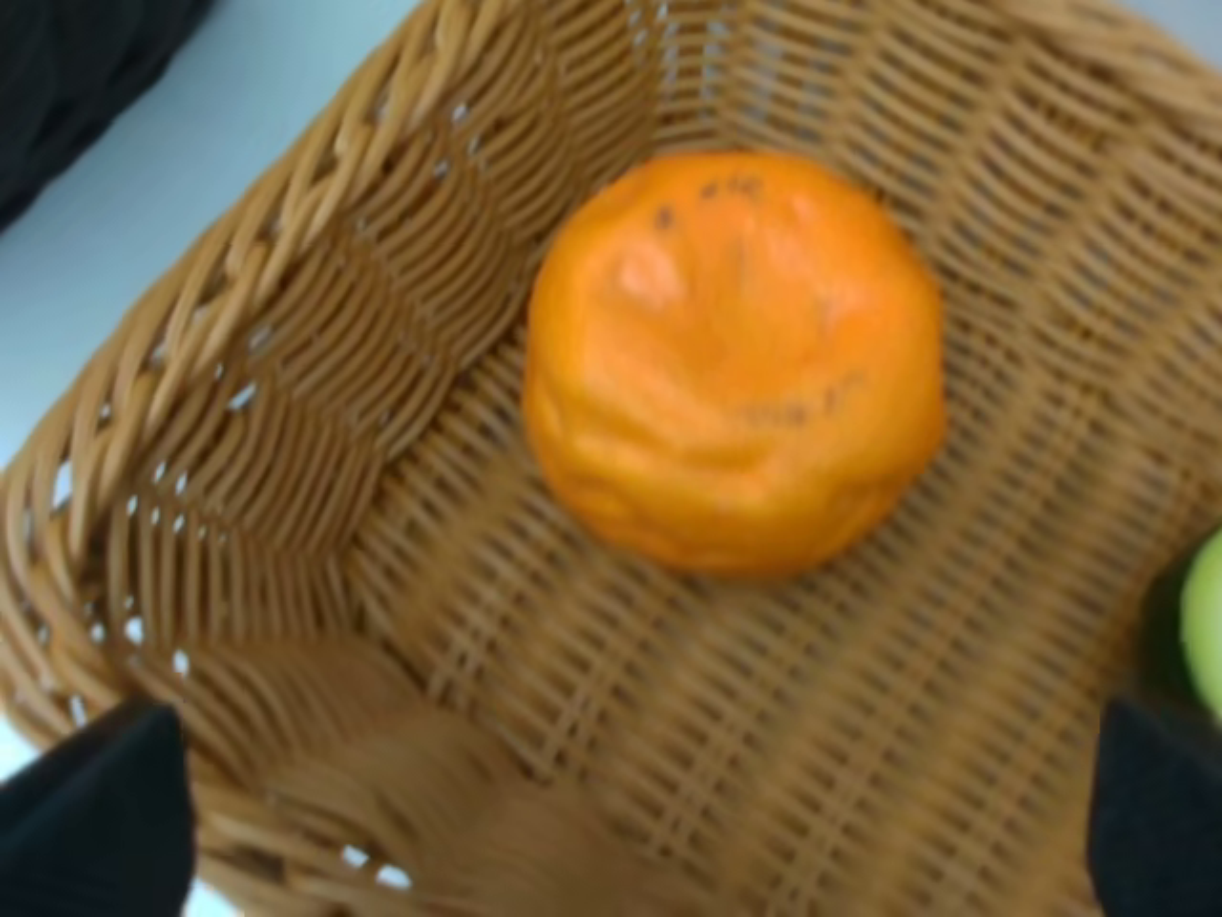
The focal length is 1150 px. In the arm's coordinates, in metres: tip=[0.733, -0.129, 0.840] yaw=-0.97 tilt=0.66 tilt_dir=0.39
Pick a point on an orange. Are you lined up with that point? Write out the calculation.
Orange: at (736, 363)
Going straight down, the gripper lands at: (560, 763)
Error right in the image: about 0.020 m
Error up in the image: about 0.055 m
Image right, in the arm's axes = (cos(yaw), sin(yaw)) = (cos(-0.97), sin(-0.97)) = (0.565, -0.825)
Image up, in the arm's axes = (-sin(yaw), cos(yaw)) = (0.825, 0.565)
Move = error right * image right + error up * image up = 0.020 * (0.565, -0.825) + 0.055 * (0.825, 0.565) = (0.057, 0.015) m
Goal = tip + move = (0.733, -0.129) + (0.057, 0.015) = (0.790, -0.114) m
Length of the move = sqrt(0.057^2 + 0.015^2) = 0.059 m
Lined up (within 0.02 m)? 0.059 >= 0.02, so no
